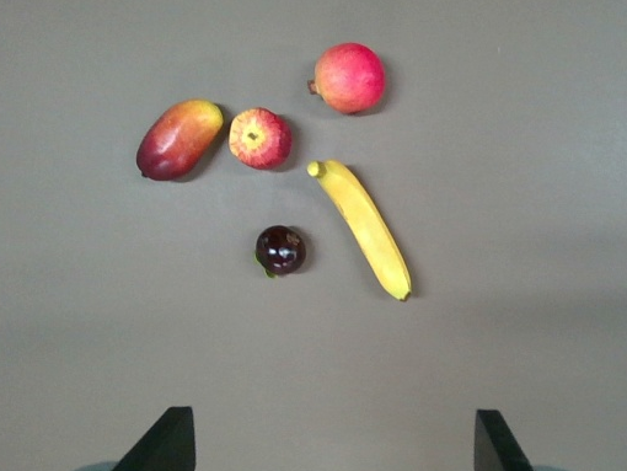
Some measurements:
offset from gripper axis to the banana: right 0.9 centimetres / up 5.8 centimetres
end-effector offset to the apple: left 10.7 centimetres / up 15.9 centimetres / forward 38.6 centimetres
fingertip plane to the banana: 39.1 centimetres
